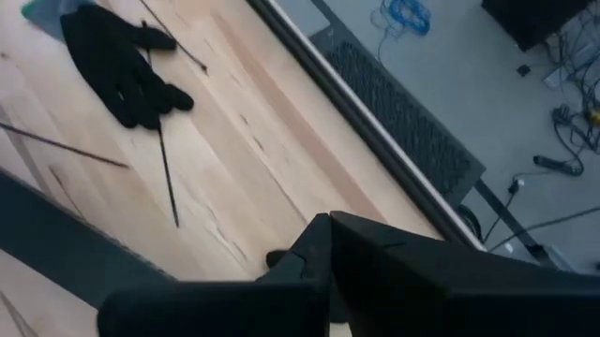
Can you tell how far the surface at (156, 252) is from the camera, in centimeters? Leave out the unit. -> 33.3
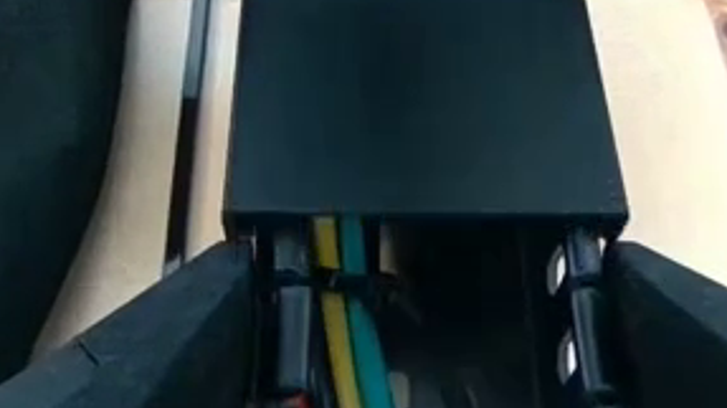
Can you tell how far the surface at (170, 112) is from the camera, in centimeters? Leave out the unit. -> 16.3
